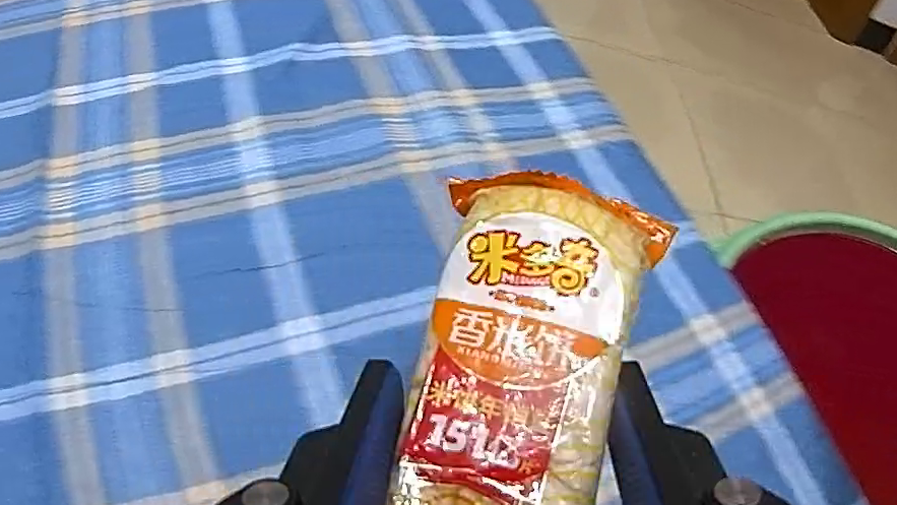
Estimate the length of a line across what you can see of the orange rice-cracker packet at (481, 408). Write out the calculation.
Real size ≈ 3.5 cm
Opposite edges: (412, 392), (605, 437)
Size in the image = sqrt((605 - 412)^2 + (437 - 392)^2) = 198 px
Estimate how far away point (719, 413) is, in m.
0.23
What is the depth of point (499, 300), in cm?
11.3
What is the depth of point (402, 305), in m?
0.22
